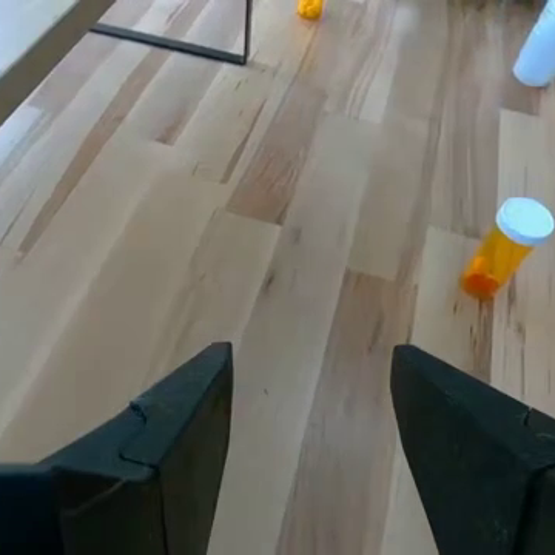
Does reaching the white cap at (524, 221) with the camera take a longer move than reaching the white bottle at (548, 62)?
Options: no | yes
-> no
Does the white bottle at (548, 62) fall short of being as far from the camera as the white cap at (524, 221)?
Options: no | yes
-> no
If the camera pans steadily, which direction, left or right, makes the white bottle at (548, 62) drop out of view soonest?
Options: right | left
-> left
